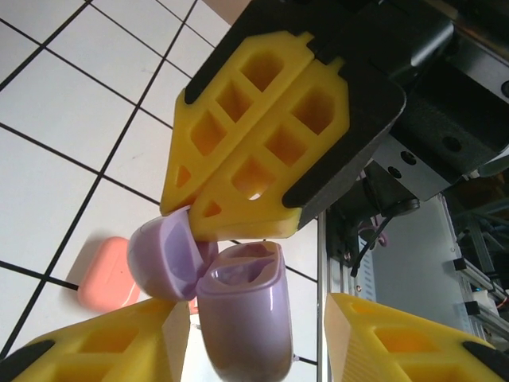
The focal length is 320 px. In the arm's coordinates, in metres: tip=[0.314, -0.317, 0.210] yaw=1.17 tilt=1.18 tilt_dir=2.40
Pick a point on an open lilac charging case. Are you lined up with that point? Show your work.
Open lilac charging case: pixel (242, 314)
Going straight down, the gripper lands at: (79, 362)
Error right in the picture ≈ -0.021 m (measured in the arm's xy plane; from this camera angle, the point appears right of the landing spot)
Error up in the picture ≈ -0.009 m (measured in the arm's xy plane; from this camera angle, the point appears above the landing spot)
Picture right, in the arm's axes = (cos(yaw), sin(yaw)) = (cos(1.17), sin(1.17)) = (0.390, 0.921)
Picture up, in the arm's axes = (-sin(yaw), cos(yaw)) = (-0.921, 0.390)
Move = error right × picture right + error up × picture up = -0.021 × (0.390, 0.921) + (-0.009) × (-0.921, 0.390) = (0.000, -0.023) m
Target = tip + move = (0.314, -0.317) + (0.000, -0.023) = (0.314, -0.340) m
Distance to move = √(0.000² + (-0.023)²) = 0.023 m
Lined up (within 0.02 m)? 0.023 ≥ 0.02, so no
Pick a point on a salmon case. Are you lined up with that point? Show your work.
Salmon case: pixel (107, 270)
Going straight down, the gripper lands at: (79, 362)
Error right in the picture ≈ -0.003 m
Error up in the picture ≈ 0.061 m
Picture right, in the arm's axes = (cos(yaw), sin(yaw)) = (cos(1.17), sin(1.17)) = (0.390, 0.921)
Picture up, in the arm's axes = (-sin(yaw), cos(yaw)) = (-0.921, 0.390)
Move = error right × picture right + error up × picture up = -0.003 × (0.390, 0.921) + 0.061 × (-0.921, 0.390) = (-0.057, 0.021) m
Target = tip + move = (0.314, -0.317) + (-0.057, 0.021) = (0.257, -0.296) m
Distance to move = √((-0.057)² + 0.021²) = 0.061 m
Lined up (within 0.02 m)? 0.061 ≥ 0.02, so no
